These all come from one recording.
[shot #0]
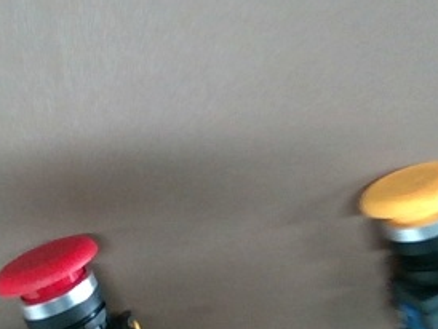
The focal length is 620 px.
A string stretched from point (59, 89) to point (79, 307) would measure 79 millimetres.
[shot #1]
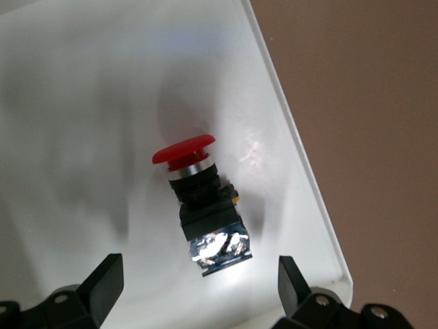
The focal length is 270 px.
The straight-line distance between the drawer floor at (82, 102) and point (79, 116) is 9 millimetres.
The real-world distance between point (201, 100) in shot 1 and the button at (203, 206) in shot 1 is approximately 69 millimetres.
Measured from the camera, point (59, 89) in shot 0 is 225 millimetres away.
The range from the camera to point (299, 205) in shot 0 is 244 millimetres.
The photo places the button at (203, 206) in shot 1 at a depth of 155 millimetres.
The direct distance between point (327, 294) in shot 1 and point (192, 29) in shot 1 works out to 165 millimetres.
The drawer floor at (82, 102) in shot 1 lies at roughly 170 millimetres from the camera.
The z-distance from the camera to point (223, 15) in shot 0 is 232 millimetres.
